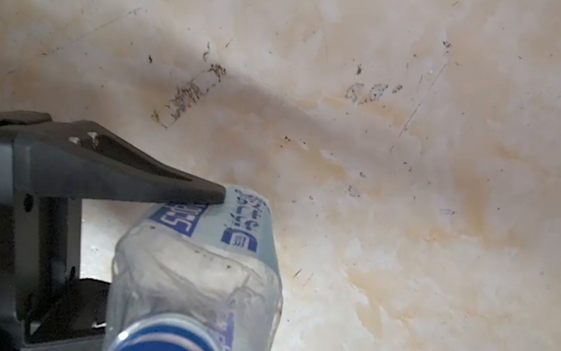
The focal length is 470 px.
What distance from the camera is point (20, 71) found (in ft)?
1.054

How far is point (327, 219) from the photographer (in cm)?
33.1

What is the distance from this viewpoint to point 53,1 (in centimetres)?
32.4

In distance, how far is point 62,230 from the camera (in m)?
0.220

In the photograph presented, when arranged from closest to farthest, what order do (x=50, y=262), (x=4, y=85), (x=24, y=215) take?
(x=24, y=215) → (x=50, y=262) → (x=4, y=85)

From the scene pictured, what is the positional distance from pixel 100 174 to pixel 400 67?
0.750ft

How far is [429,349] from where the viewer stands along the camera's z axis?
0.334m

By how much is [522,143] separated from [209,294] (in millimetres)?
281

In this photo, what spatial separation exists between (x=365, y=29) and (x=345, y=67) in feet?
0.093

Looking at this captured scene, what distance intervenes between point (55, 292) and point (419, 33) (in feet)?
0.908

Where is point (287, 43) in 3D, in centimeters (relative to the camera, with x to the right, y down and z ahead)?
(0.5, -8.4, 33.3)

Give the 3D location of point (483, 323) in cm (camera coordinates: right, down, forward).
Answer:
(14.7, 10.0, 33.6)

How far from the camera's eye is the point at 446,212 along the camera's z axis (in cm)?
33.7

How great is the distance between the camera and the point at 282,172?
1.084ft

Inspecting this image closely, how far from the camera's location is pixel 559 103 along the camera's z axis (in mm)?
344

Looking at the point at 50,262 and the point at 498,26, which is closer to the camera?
the point at 50,262

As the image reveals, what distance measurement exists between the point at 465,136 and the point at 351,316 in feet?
0.472

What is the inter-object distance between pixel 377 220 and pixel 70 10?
0.817ft

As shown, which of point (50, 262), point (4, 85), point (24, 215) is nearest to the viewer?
point (24, 215)

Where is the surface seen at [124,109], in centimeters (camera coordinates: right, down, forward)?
(-10.6, -4.1, 32.5)

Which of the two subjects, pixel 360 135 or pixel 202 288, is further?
pixel 360 135

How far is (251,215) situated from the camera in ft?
0.656

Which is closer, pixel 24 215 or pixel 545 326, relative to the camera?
pixel 24 215
